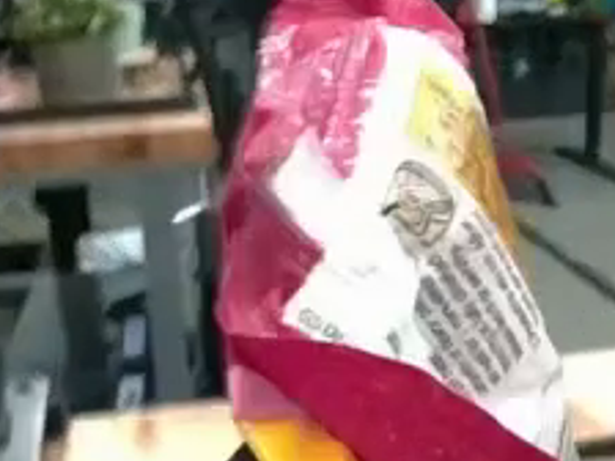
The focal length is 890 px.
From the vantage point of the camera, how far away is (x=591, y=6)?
4008 millimetres

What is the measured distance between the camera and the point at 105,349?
2.006 metres

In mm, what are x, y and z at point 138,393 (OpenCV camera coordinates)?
(-335, 324, 1757)

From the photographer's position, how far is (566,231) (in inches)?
129.98

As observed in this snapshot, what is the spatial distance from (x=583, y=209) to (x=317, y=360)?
3642 mm

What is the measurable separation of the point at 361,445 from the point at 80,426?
1.223ft

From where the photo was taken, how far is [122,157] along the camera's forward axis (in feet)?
4.134

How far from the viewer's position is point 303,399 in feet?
0.274

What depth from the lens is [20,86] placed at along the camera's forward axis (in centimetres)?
151.4

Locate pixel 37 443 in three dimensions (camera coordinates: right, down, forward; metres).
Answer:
(-0.114, 0.089, 0.370)

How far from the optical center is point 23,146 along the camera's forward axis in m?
1.222

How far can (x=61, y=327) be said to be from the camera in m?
2.161

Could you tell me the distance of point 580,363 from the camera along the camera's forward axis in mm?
459

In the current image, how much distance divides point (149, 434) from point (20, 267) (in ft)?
8.158

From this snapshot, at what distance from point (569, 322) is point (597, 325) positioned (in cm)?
7.4

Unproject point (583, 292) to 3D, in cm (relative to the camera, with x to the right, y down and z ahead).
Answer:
(84.1, 19.1, 273.8)
